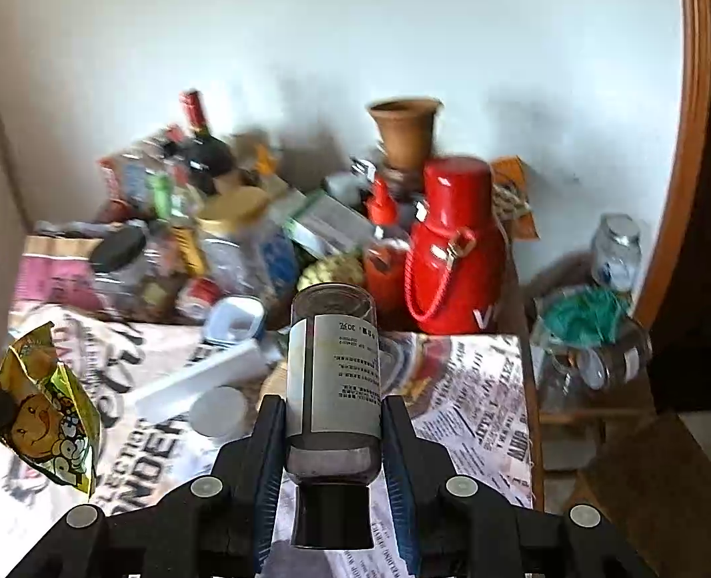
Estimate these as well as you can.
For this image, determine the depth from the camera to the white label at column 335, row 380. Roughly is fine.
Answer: 0.11 m
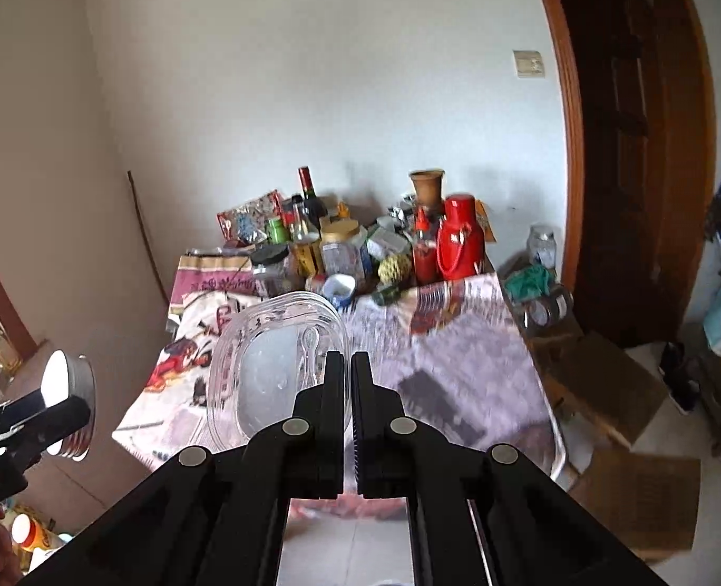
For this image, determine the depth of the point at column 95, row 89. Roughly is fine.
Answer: 0.69 m
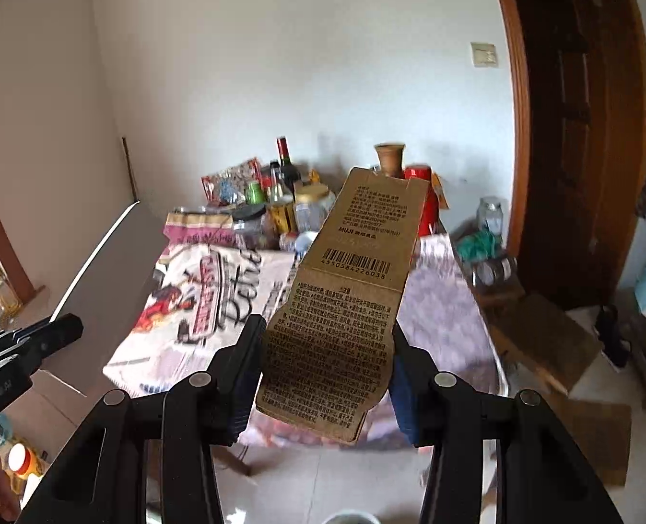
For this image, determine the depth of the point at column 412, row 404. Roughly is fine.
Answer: 0.07 m
